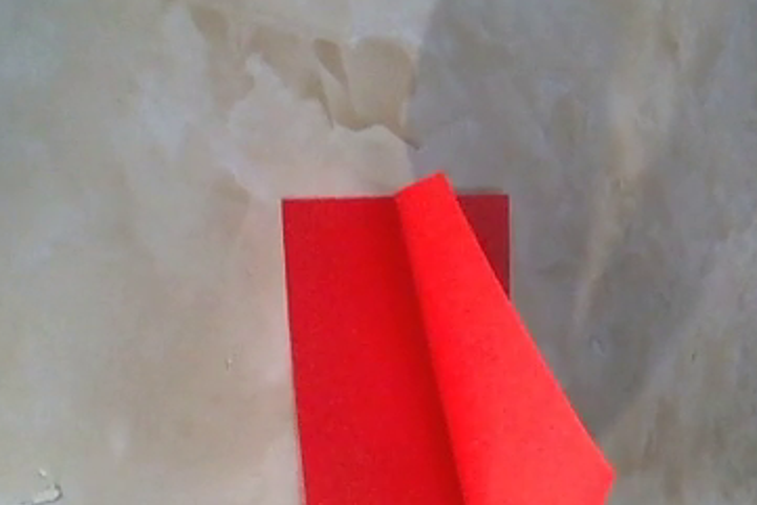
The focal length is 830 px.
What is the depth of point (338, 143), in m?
0.210
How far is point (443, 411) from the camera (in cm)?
24.0
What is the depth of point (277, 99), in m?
0.193
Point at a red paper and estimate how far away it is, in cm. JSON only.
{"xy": [458, 478], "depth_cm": 24.6}
